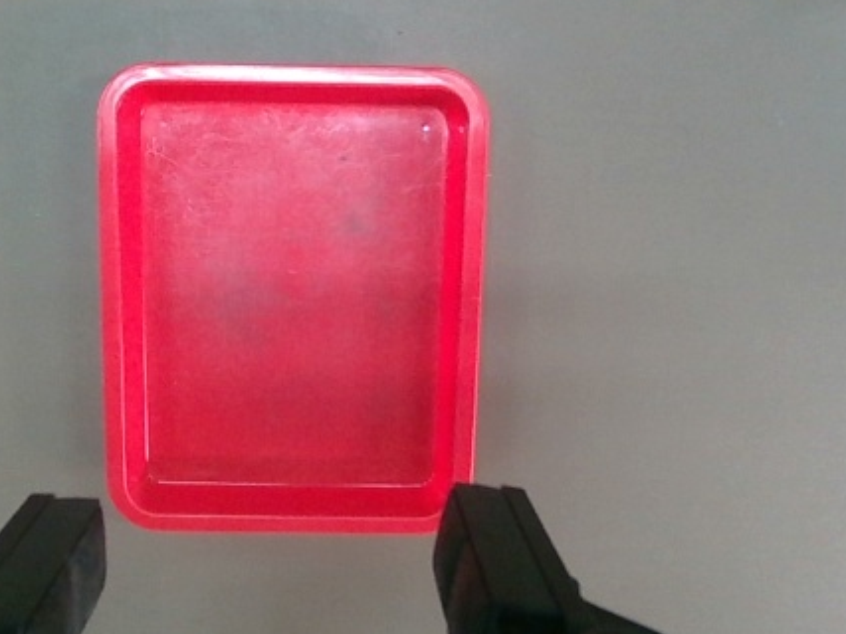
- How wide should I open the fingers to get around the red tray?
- 0.262 metres
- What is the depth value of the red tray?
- 0.553 metres
